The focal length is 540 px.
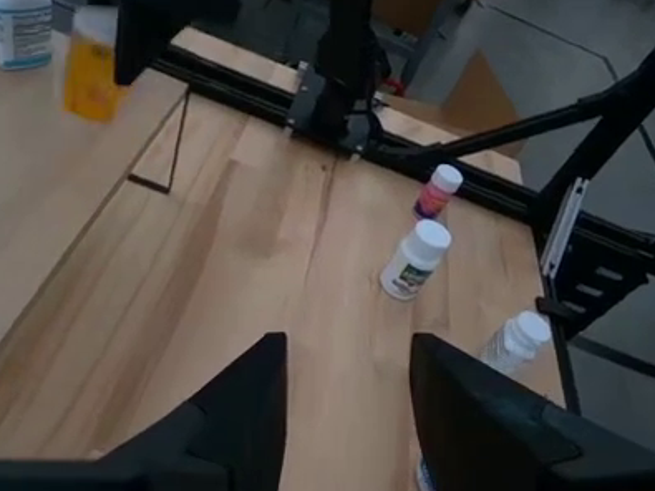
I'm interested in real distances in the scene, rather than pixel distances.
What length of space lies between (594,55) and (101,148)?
4.98 meters

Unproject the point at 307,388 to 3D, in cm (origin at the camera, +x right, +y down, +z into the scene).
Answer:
(-2.0, 14.2, 52.4)

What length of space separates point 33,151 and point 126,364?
19.7 centimetres

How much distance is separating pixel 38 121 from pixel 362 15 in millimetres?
406

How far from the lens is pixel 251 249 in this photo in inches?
24.57

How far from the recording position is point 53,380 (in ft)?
1.44

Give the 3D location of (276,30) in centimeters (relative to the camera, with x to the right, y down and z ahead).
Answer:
(-28.9, -118.8, 300.9)

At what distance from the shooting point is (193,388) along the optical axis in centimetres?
48.0

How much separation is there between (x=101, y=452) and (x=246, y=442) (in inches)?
16.37

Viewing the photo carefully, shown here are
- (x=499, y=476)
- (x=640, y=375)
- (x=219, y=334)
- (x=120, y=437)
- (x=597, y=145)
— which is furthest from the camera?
(x=640, y=375)

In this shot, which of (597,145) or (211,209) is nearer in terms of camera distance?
(211,209)

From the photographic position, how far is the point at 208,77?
2.696 ft

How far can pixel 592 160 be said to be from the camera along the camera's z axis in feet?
2.56

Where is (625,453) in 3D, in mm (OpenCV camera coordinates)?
(34, 24, 62)

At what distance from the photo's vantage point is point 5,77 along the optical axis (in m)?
0.45

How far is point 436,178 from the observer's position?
742 millimetres

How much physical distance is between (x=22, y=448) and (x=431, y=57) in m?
3.38

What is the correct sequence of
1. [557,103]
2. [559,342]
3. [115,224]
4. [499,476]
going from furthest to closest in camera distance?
[557,103], [559,342], [115,224], [499,476]

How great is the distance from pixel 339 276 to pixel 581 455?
0.58 metres

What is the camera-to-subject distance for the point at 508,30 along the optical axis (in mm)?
4271

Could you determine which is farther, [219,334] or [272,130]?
[272,130]

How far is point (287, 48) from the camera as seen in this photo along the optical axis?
280.9cm

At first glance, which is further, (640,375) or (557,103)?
(557,103)
